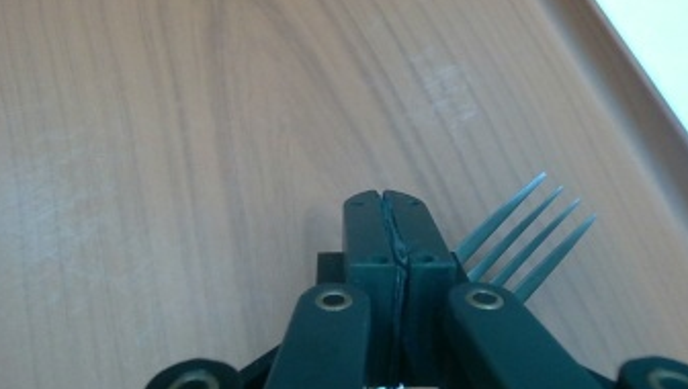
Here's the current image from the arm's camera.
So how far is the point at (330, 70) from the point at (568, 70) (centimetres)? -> 8.6 centimetres.
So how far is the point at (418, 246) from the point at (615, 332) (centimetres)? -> 8.5 centimetres.
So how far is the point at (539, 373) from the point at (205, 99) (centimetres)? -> 12.9 centimetres.
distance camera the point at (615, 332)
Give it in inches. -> 5.0 inches.
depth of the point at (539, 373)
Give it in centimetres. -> 5.3 centimetres.
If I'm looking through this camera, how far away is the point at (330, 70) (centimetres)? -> 15.6 centimetres.
